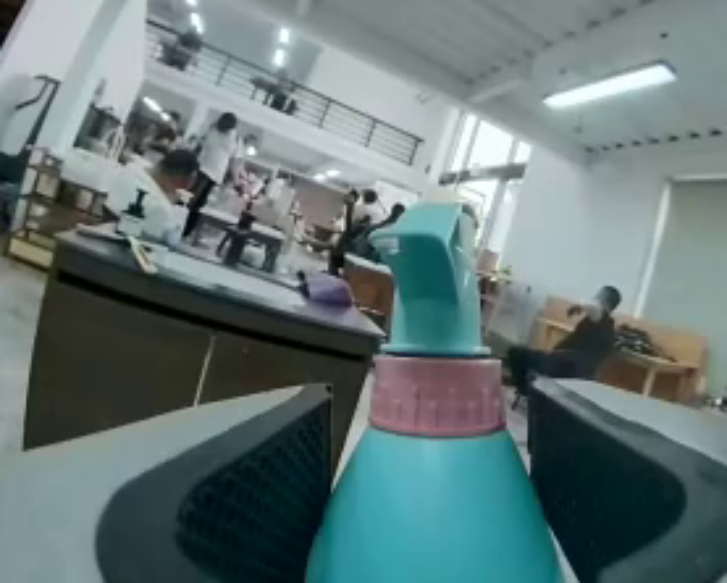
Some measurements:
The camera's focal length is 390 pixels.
Taking the spot at pixel x=657, y=53 as the reference, the spot at pixel x=636, y=114 is farther away by 0.9 meters.
When the spot at pixel x=612, y=151 and the spot at pixel x=436, y=143 are compared by distance to the camera, the closer is the spot at pixel x=612, y=151.
The depth of the spot at pixel x=715, y=127 is 2.6 meters.
The spot at pixel x=612, y=87 lies at roughly 2.2 meters from the camera.
The spot at pixel x=258, y=253 lies at roughly 4.0 meters from the camera.
